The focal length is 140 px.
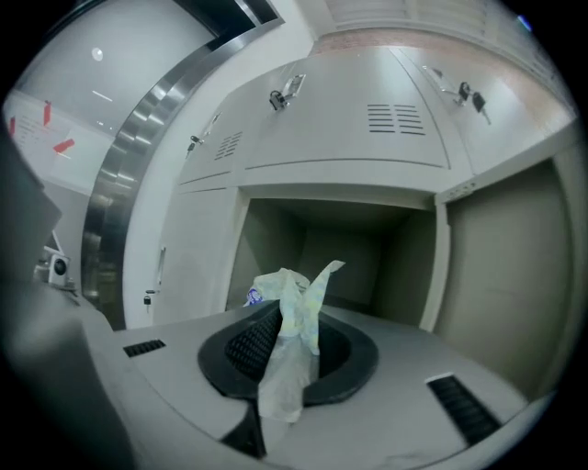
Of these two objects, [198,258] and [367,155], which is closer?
[367,155]

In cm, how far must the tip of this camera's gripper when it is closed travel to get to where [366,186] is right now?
12.9

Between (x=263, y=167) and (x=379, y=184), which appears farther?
(x=263, y=167)

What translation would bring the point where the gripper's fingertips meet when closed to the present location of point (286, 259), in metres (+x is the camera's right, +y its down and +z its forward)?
(-0.011, 0.029, 0.320)

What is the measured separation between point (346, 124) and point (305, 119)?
0.214 feet

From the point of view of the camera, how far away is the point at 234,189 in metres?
0.202

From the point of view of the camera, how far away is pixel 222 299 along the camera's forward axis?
7.59 inches

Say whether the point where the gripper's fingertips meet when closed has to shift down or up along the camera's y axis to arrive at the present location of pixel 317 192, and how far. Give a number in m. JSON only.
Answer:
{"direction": "up", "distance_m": 0.100}

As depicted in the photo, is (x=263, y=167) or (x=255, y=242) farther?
(x=255, y=242)

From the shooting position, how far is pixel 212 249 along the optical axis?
0.649 ft

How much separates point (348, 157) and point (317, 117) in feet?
0.307

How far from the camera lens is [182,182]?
1.067 feet

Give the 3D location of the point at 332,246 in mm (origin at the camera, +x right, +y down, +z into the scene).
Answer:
(147, 49, 494)

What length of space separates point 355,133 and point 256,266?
301 millimetres

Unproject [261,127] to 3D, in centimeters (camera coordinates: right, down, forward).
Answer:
(-5.5, -19.3, 21.3)

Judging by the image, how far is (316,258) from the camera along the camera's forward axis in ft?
1.676

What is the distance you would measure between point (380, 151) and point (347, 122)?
0.063 metres

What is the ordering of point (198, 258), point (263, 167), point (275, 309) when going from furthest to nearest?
point (198, 258) > point (263, 167) > point (275, 309)

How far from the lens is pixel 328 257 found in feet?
1.615

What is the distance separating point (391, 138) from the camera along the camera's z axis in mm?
115

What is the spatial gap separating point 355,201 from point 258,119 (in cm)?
24.5

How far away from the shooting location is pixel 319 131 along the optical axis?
0.513ft

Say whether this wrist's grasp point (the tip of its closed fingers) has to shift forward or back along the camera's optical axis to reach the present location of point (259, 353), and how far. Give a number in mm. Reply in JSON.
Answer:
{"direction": "back", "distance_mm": 27}

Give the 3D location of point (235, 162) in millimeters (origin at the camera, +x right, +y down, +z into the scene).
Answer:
(-99, -125, 219)

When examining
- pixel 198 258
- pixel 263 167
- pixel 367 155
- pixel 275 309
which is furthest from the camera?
pixel 198 258

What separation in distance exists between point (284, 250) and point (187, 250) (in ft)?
0.827

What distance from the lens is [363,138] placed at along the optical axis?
0.129 m
